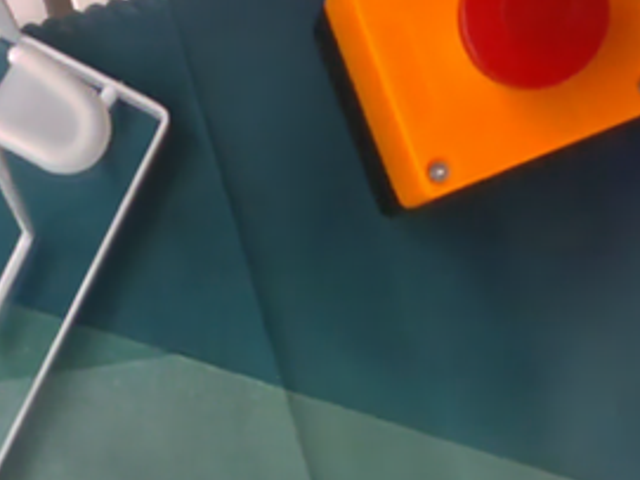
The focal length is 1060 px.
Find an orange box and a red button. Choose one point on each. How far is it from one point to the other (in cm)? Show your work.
Orange box: at (459, 126), depth ~ 30.8 cm
Red button: at (532, 17), depth ~ 28.4 cm
Difference across the image ~ 2.6 cm
Depth difference = 30.8 - 28.4 = 2.4 cm
Total distance = sqrt(difference across the image**2 + depth difference**2) = sqrt(2.6**2 + 2.4**2) = 3.5 cm
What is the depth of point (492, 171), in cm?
30.9
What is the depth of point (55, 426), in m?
0.38
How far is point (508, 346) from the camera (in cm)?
37.5
